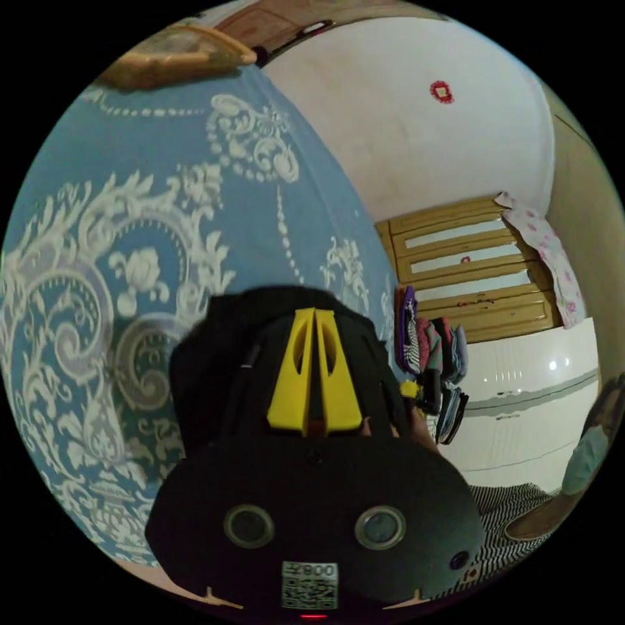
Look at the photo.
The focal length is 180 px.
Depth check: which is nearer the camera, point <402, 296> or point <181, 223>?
Point <181, 223>

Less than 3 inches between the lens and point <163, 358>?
No

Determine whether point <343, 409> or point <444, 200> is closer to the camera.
Point <343, 409>

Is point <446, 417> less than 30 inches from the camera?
No

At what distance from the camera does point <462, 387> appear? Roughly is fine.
48 inches

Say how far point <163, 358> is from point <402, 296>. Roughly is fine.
39 inches

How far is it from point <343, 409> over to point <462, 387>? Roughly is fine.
70 inches

